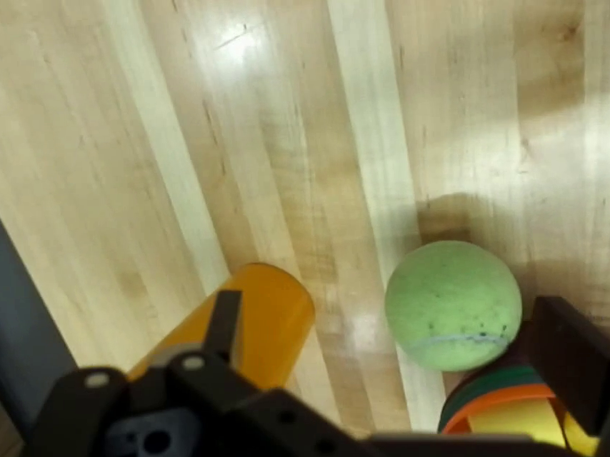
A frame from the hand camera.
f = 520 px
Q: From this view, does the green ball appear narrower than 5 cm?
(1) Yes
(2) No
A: (2)
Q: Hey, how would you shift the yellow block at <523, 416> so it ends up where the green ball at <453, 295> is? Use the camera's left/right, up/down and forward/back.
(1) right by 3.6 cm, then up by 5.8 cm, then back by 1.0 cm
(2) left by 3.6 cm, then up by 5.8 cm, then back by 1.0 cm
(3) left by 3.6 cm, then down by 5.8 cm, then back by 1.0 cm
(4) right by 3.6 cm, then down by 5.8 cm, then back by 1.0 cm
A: (2)
